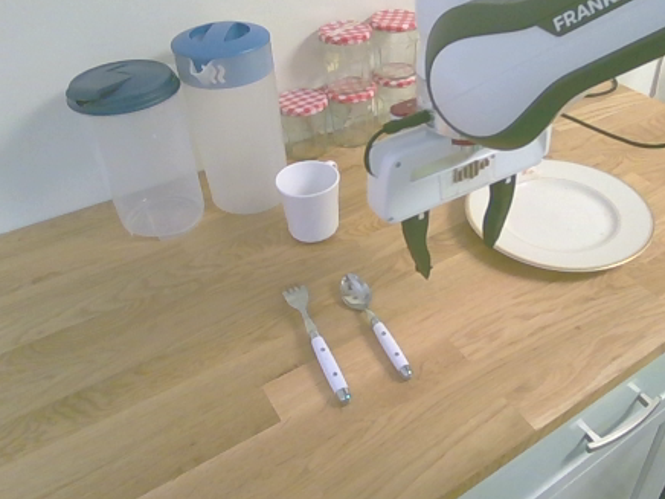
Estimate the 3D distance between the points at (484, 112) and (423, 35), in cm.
14.5
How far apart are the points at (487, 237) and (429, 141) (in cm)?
18.2
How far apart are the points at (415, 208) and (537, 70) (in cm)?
23.5
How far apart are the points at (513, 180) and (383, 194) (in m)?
0.162
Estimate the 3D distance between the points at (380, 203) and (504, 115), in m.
0.193
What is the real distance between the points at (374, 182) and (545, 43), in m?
0.232
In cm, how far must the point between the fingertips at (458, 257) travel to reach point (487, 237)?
4.1
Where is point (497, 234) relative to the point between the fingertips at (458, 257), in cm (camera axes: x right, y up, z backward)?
4.3, 2.5, 0.2
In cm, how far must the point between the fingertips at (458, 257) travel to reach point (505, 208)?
7.5
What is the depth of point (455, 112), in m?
0.387
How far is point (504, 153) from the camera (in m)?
0.583
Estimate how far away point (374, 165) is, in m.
0.524
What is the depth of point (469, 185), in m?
0.580
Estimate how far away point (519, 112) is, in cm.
36.4
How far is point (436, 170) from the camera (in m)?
0.548
